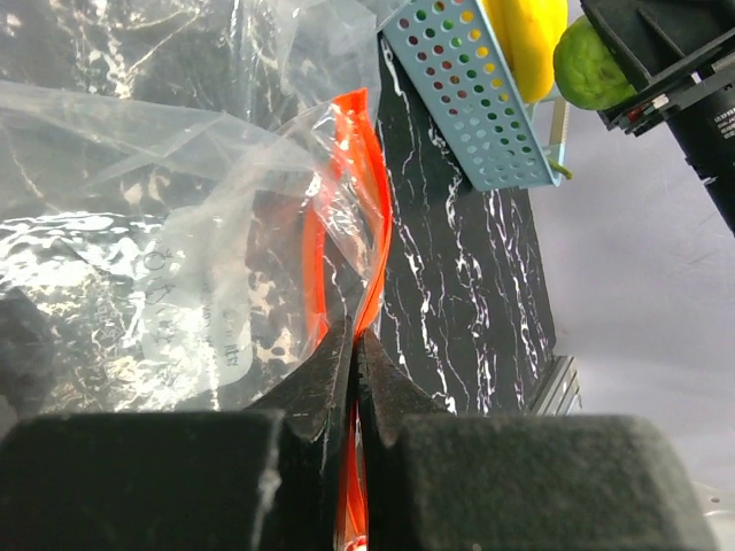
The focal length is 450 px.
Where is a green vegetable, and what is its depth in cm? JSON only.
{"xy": [590, 80], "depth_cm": 31.8}
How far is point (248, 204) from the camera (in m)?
0.229
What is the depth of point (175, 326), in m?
0.202
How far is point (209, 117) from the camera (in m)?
0.229
